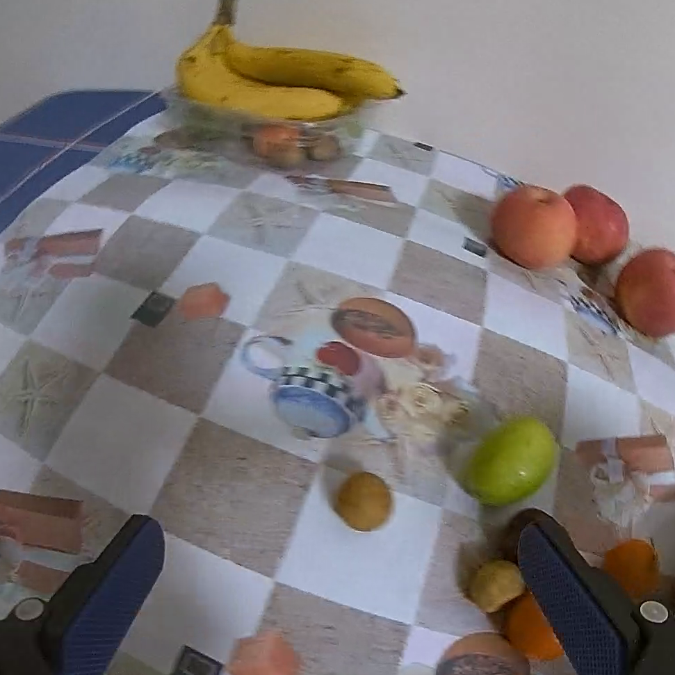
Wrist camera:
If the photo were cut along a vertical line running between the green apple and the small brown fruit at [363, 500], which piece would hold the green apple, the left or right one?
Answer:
right
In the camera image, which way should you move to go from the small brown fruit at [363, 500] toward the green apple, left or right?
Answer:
right
